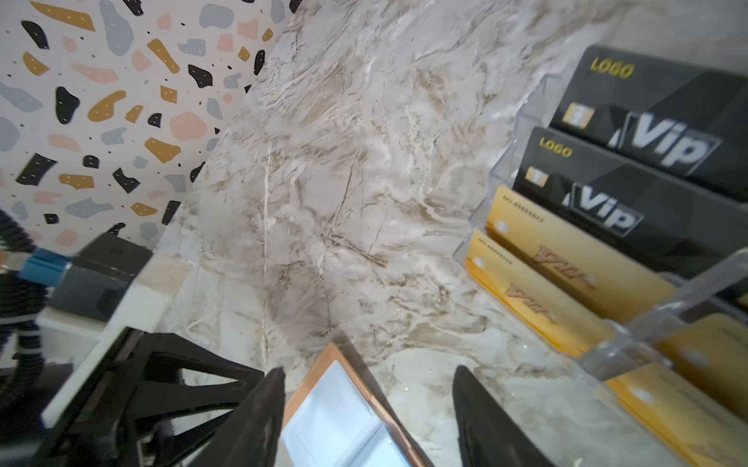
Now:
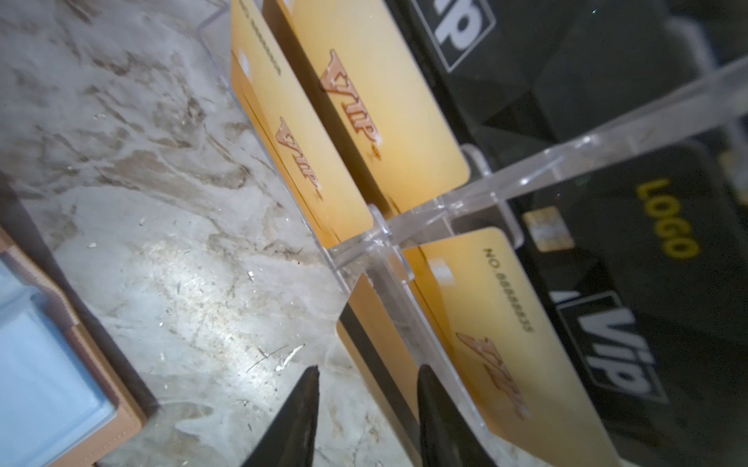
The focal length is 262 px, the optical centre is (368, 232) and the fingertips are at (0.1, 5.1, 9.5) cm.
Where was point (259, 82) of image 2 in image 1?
[489, 268]
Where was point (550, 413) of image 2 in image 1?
out of view
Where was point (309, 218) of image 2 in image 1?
[545, 340]
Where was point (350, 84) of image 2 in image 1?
[559, 257]
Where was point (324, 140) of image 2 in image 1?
[552, 288]
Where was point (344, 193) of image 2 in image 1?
[580, 317]
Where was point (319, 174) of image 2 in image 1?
[551, 309]
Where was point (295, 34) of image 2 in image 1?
[512, 242]
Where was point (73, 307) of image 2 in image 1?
[404, 435]
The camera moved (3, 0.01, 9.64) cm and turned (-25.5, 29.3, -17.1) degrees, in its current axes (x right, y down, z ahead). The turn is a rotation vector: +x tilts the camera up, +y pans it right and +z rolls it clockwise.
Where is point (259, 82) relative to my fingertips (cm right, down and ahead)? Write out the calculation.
Same point in image 1: (489, 268)
Lens distortion: small
With the camera's turn undone = (489, 268) rotated by (25.5, -29.3, 17.1) degrees = (351, 162)
Disparity in x = 351 - 259 = 92 px
Pixels from centre = 351 - 368 = -17 px
Depth = (focal length · move right - pixels from centre · move ahead) / disparity = (262 · 3 - (-17) · 9.64) / 92 = (786 - (-163.88)) / 92 = 949.88 / 92 = 10.3 cm
Right of the camera ≈ -4.3 cm
Down from the camera ≈ -5.5 cm
From the fingertips = (right, down, depth) - fingertips = (-4.3, -5.5, 10.3) - (0.1, 5.1, 9.5) = (-4.4, -10.6, 0.8) cm
Between the fingers? no
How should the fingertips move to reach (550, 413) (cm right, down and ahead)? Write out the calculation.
Same point in image 1: out of view, so can't triangulate
Estimated depth ≈ 7.9 cm
Right of the camera ≈ 5.5 cm
Down from the camera ≈ 5.1 cm
From the fingertips = (right, down, depth) - fingertips = (5.5, 5.1, 7.9) - (0.1, 5.1, 9.5) = (5.4, 0.0, -1.6) cm
Between the fingers? no
